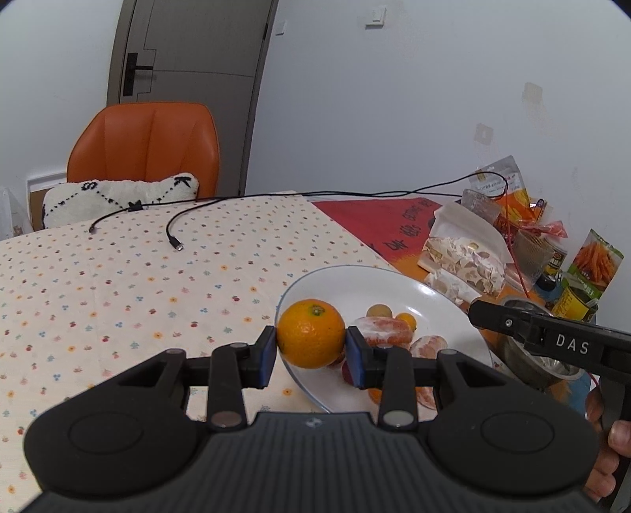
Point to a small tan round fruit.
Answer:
(379,312)

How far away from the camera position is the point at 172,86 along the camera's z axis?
1230mm

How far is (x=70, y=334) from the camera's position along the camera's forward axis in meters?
0.200

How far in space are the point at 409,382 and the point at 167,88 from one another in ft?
5.586

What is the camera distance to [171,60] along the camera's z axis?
1.135 metres

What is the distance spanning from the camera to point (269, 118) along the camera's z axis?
4.926 feet

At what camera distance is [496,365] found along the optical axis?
0.892ft

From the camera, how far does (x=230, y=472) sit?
0.043 m

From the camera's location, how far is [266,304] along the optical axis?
12.05 inches

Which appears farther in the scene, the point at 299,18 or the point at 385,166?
the point at 299,18

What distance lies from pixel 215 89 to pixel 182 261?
4.913 ft

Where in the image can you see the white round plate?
(442, 312)

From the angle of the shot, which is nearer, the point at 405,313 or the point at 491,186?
the point at 405,313

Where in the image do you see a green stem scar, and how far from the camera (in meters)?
(317,310), 0.148 meters

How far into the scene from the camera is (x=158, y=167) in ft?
2.441

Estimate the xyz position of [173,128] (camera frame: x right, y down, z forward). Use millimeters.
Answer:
(-404, -390, 714)

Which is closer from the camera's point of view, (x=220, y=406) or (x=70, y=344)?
(x=220, y=406)

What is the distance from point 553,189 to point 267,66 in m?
1.581

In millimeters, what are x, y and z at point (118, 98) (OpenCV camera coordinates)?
(-1000, -849, 1077)

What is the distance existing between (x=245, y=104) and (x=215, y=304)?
1.642 m
